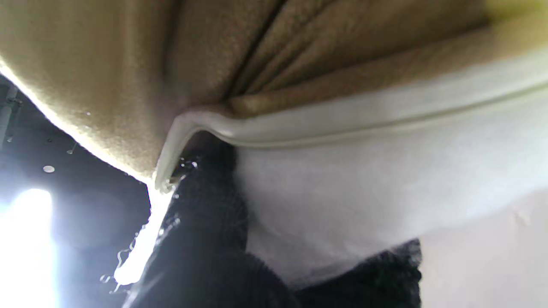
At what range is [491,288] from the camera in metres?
0.382

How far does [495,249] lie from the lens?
0.389 meters

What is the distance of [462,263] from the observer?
41.0cm

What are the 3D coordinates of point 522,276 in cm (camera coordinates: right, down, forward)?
(40.5, 18.0, 36.4)

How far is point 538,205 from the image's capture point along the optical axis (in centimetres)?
36.9

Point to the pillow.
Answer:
[364,197]

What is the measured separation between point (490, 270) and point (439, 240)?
8.1 centimetres

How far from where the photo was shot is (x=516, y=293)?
36.4 centimetres

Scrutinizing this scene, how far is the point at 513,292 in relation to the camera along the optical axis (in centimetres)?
36.6

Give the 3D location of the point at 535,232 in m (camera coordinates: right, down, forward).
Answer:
(0.428, 0.110, 0.366)

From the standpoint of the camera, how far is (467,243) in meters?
0.412

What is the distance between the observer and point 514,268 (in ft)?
1.215
